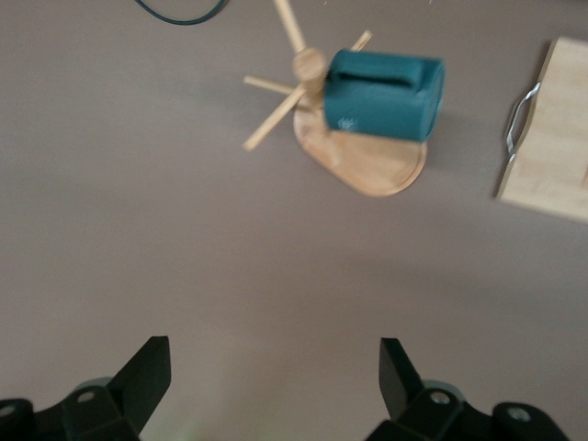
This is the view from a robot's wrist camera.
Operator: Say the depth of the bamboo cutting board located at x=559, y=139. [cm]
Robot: About 52.9 centimeters
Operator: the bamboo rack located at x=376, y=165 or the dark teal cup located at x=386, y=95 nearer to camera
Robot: The dark teal cup
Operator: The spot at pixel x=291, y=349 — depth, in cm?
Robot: About 64.7 centimeters
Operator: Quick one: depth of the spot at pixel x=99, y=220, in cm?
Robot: About 63.3 centimeters
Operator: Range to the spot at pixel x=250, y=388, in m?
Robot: About 0.669 meters
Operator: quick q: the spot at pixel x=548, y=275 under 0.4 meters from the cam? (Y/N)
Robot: N
